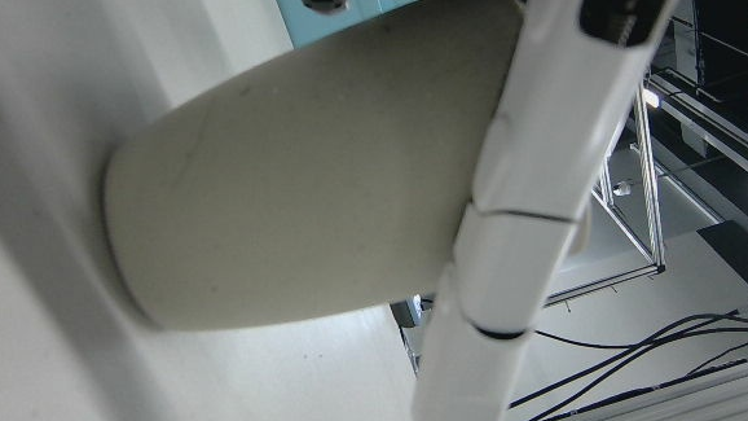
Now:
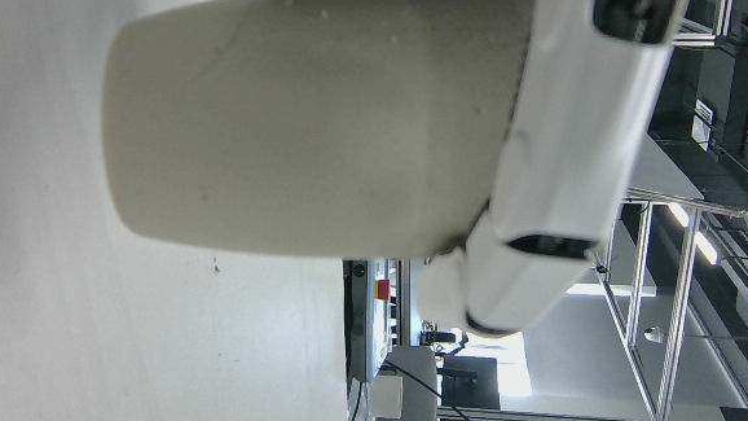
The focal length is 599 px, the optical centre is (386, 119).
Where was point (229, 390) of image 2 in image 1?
[326, 391]
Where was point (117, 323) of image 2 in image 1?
[199, 369]
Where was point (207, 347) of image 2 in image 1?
[293, 354]
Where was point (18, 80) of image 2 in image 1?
out of view
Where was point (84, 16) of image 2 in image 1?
out of view
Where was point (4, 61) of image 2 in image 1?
out of view
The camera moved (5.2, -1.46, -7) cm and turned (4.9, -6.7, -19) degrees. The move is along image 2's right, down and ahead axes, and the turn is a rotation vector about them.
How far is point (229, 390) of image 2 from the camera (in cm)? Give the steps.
Same point in image 1: (326, 391)
Lens distortion: small
Corrected for the turn = (326, 391) rotated by (-4.9, 6.7, 19) degrees = (298, 426)
Disparity in x = 298 - 229 = 69 px
Pixels from centre = 298 - 386 = -88 px
Depth = (focal length · move right - pixels from centre · move ahead) / disparity = (599 · 5.2 - (-88) · (-7)) / 69 = (3114.8 - 616) / 69 = 2498.8 / 69 = 36.2 cm
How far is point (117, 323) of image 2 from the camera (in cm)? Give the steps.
Same point in image 1: (199, 369)
Lens distortion: small
Corrected for the turn = (199, 369) rotated by (-4.9, 6.7, 19) degrees = (189, 356)
Disparity in x = 189 - 117 = 72 px
Pixels from centre = 189 - 386 = -197 px
Depth = (focal length · move right - pixels from centre · move ahead) / disparity = (599 · 5.2 - (-197) · (-7)) / 72 = (3114.8 - 1379) / 72 = 1735.8 / 72 = 24.1 cm
